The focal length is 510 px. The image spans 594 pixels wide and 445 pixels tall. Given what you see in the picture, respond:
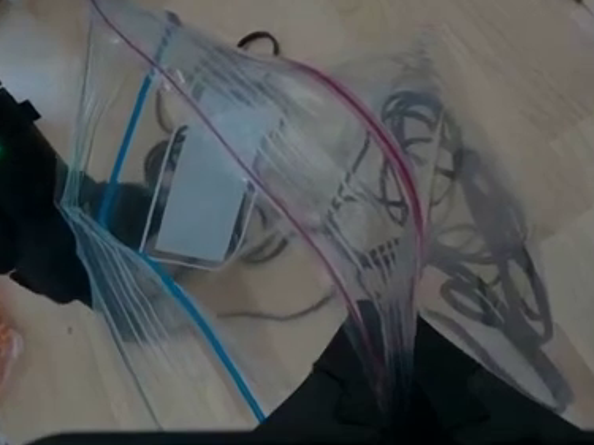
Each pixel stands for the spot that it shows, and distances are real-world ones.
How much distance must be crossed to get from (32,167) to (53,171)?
0.034ft

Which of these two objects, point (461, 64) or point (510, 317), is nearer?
point (510, 317)

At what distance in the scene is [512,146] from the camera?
231 millimetres

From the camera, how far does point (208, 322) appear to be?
0.308 meters

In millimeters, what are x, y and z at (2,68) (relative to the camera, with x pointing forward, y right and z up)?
(480, -261, 136)

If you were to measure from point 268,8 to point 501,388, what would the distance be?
30.8 cm

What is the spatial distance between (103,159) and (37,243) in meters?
0.140

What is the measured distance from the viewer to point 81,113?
0.407 meters

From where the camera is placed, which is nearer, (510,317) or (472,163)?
(510,317)

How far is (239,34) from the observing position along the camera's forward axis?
0.336 meters

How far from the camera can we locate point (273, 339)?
0.923 ft

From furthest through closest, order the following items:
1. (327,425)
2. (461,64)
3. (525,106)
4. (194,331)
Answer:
(194,331) → (461,64) → (525,106) → (327,425)

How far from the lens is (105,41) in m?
0.409

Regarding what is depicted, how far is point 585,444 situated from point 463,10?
263 millimetres

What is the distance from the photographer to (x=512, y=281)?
218mm

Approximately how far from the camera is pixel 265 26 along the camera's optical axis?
32.6 centimetres

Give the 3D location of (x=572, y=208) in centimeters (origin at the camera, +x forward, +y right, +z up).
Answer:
(21.3, 12.0, 0.6)
